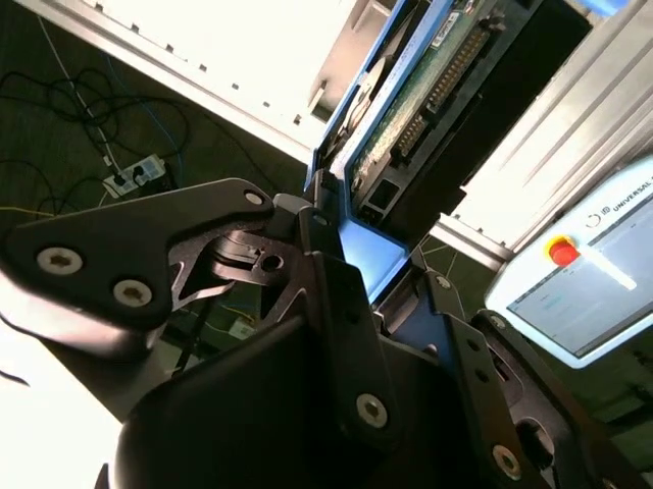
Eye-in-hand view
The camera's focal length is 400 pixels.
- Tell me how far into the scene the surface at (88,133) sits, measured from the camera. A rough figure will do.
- 1.36 m
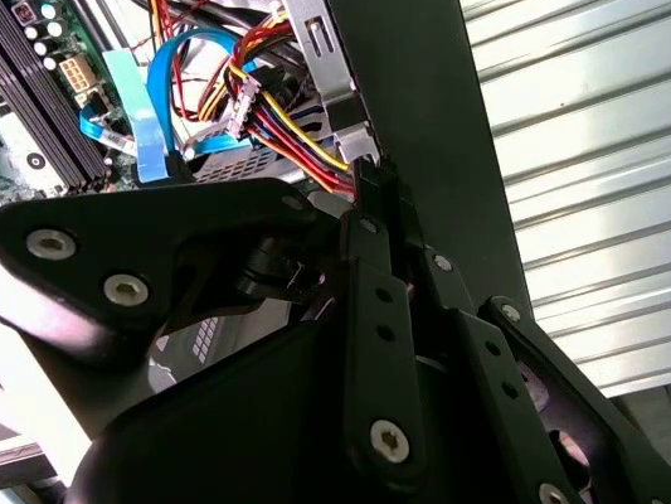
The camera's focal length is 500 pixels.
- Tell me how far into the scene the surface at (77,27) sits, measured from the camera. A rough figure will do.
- 0.29 m
